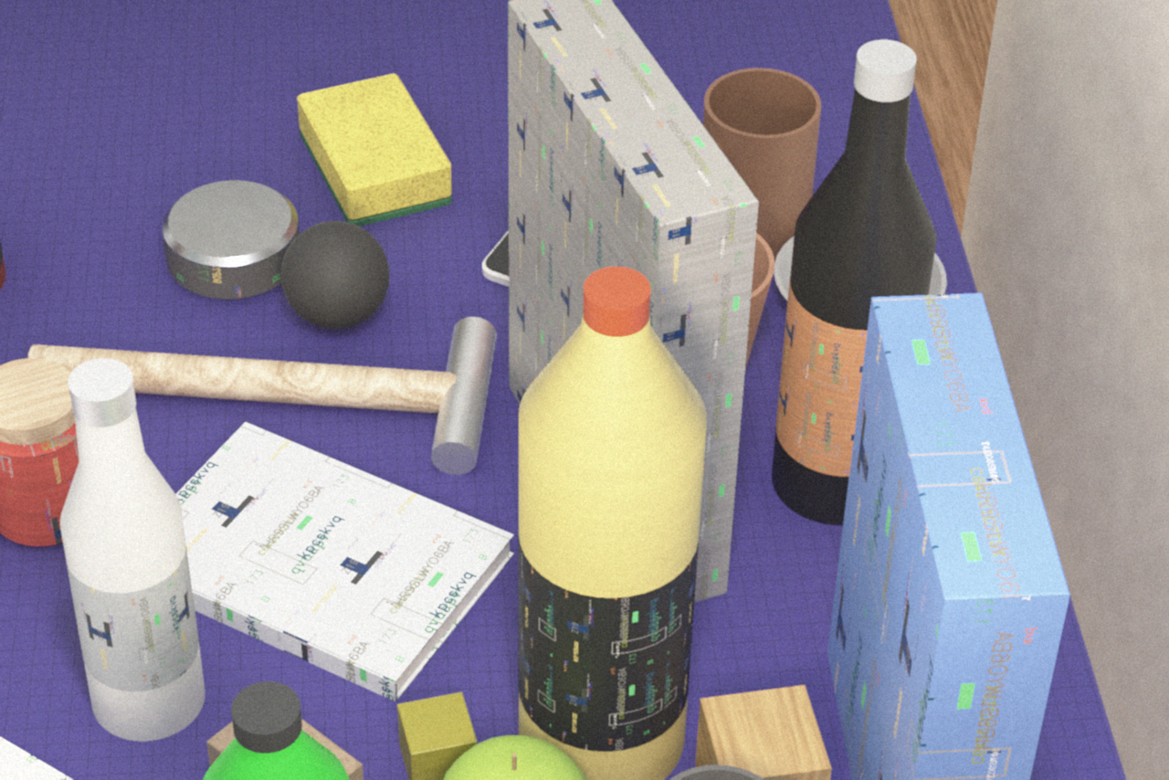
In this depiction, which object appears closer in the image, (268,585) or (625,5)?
(268,585)

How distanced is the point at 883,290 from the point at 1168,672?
44.6cm

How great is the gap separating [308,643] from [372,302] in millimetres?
262

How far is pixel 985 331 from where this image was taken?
1200 mm

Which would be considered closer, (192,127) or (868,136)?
(868,136)

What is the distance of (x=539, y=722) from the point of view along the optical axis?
51.06 inches

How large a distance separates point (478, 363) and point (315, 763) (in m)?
0.44

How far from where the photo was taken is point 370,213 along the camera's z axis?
165.0 cm

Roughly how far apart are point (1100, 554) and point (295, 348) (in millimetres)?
607

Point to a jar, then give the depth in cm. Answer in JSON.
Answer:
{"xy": [36, 449], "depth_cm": 138.7}

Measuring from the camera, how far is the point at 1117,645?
5.799 feet

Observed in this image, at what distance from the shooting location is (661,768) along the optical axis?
51.91 inches

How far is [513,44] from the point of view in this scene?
4.474ft

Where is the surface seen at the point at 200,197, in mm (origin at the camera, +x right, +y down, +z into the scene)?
(-244, -122, 1618)

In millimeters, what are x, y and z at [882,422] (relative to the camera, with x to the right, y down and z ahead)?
(141, 15, 1202)

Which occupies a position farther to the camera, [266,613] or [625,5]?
[625,5]

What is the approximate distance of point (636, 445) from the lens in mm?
1155

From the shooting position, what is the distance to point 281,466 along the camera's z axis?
1.47 m
